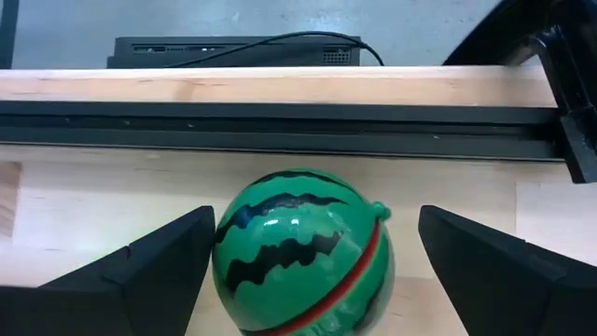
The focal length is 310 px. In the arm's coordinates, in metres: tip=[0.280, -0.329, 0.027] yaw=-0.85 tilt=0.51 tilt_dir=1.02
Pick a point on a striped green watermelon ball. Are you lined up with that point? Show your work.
Striped green watermelon ball: at (303, 252)
Spot straight below the gripper: (326, 218)
Offset right in the picture ≈ -0.005 m
Offset up in the picture ≈ -0.009 m
Picture right, in the arm's axes = (cos(yaw), sin(yaw)) = (cos(-0.85), sin(-0.85)) = (0.660, -0.751)
Picture up, in the arm's axes = (-sin(yaw), cos(yaw)) = (0.751, 0.660)
Move = offset right * picture right + offset up * picture up = -0.005 * (0.660, -0.751) + (-0.009) * (0.751, 0.660) = (-0.010, -0.002) m
Target = tip + move = (0.280, -0.329) + (-0.010, -0.002) = (0.270, -0.331) m
Length of the move = sqrt((-0.010)^2 + (-0.002)^2) = 0.010 m
Lined up (within 0.02 m)? 0.010 < 0.02, so yes
